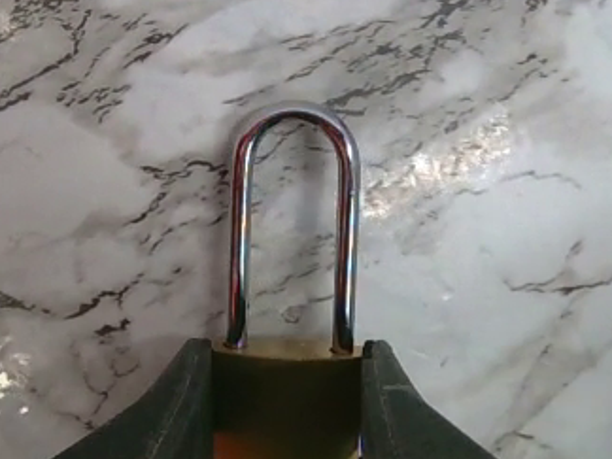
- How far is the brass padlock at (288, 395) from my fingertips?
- The fingertips are 1.1 cm from the brass padlock.
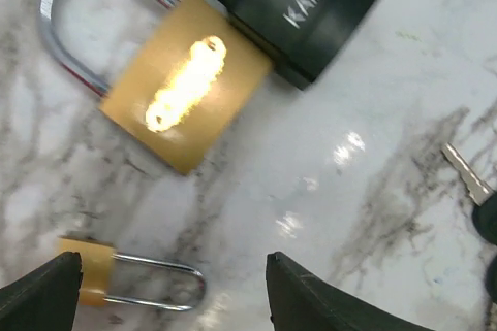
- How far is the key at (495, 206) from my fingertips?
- The fingertips are 17.5 cm from the key at (495, 206).
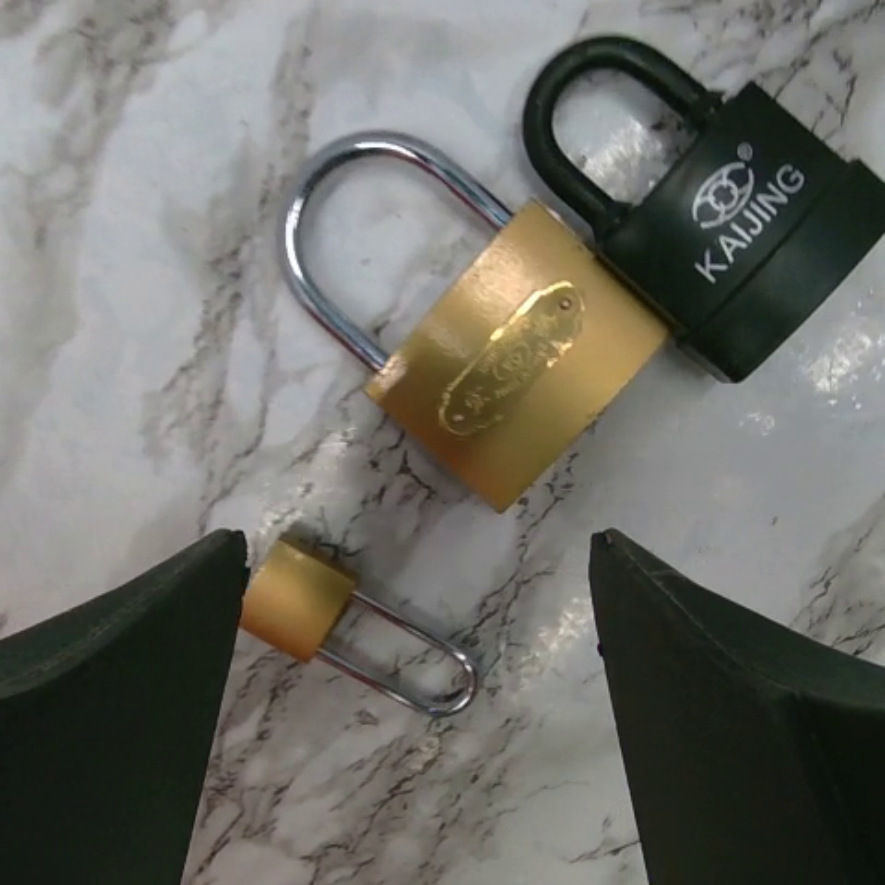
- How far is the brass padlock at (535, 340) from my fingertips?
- The fingertips are 6.5 cm from the brass padlock at (535, 340).
